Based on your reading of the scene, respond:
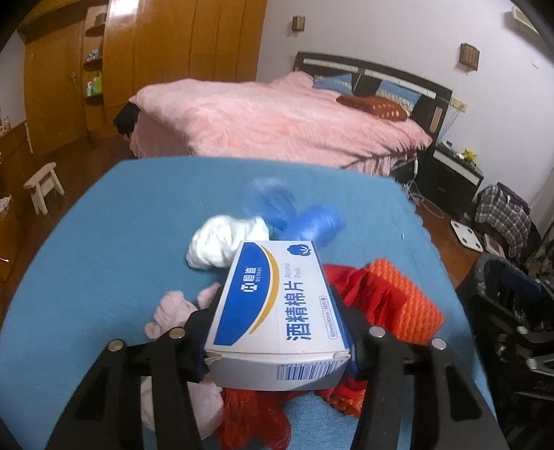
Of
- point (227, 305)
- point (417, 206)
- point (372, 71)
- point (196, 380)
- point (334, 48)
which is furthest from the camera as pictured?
point (334, 48)

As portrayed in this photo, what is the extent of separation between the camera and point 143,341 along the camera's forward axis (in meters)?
0.131

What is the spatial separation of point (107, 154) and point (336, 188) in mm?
2223

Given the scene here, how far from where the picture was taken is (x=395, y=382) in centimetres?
4.6

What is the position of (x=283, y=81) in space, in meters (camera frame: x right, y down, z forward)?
(0.071, -1.563, 2.026)

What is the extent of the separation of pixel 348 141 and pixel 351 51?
199.1 cm

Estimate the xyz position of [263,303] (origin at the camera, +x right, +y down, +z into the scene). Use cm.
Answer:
(-0.6, 3.5, 9.4)

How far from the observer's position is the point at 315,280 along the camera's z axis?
0.112 metres

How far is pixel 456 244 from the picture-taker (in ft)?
3.684

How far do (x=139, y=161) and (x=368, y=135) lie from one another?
2.743ft

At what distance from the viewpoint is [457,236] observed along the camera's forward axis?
119.2 centimetres

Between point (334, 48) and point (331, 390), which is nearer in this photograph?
point (331, 390)

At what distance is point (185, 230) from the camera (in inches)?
9.25

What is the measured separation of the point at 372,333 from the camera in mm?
71

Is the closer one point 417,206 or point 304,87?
point 417,206

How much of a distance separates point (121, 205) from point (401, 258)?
382 mm

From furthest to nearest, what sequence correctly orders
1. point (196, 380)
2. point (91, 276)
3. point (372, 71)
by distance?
1. point (372, 71)
2. point (91, 276)
3. point (196, 380)

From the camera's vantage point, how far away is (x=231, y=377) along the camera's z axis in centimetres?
7.1

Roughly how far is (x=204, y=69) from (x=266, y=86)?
4.630 ft

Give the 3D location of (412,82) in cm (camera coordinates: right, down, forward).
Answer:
(125.9, -134.9, 144.3)

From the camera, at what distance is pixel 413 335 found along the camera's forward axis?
0.145 meters

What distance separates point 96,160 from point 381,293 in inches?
90.75
